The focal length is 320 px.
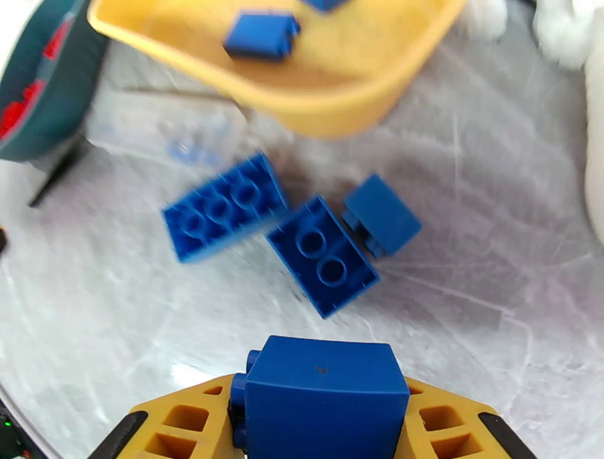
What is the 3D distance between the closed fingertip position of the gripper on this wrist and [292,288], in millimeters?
80

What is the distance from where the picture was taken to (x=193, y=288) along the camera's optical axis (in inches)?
6.89

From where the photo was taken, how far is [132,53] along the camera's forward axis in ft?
0.67

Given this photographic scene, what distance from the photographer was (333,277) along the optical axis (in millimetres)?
144

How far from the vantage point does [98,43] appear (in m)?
0.19

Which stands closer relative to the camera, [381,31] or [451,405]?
[451,405]

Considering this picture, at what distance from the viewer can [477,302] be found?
15.0 centimetres

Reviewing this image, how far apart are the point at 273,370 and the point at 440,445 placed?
44mm

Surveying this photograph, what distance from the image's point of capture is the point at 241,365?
16.7cm

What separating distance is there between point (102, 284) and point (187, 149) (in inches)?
4.59

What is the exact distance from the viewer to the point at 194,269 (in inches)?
6.94

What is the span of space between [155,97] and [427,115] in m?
0.17

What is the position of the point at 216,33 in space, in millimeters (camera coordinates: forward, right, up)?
(187, -67, 142)

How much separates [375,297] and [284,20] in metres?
0.17

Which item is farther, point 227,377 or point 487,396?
point 487,396

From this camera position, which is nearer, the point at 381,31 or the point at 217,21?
the point at 381,31

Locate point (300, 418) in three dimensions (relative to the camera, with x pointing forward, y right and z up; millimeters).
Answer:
(60, -2, -40)

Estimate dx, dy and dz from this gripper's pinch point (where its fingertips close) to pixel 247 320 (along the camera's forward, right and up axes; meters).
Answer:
(0.079, -0.037, 0.000)

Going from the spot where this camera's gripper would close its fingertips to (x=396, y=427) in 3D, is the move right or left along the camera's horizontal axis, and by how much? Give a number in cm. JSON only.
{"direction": "right", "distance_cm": 1.8}

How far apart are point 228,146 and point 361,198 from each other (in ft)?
0.26

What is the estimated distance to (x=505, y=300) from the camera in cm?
14.7

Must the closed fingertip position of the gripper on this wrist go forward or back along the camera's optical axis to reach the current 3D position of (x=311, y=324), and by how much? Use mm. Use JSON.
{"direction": "forward", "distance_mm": 73}

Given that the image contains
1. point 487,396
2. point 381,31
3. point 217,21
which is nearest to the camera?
point 487,396

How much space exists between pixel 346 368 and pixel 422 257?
102 millimetres

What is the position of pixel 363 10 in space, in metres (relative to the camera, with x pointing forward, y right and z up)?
(0.171, 0.036, 0.147)

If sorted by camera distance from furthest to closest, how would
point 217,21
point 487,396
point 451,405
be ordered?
1. point 217,21
2. point 487,396
3. point 451,405

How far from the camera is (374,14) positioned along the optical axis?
0.557 ft
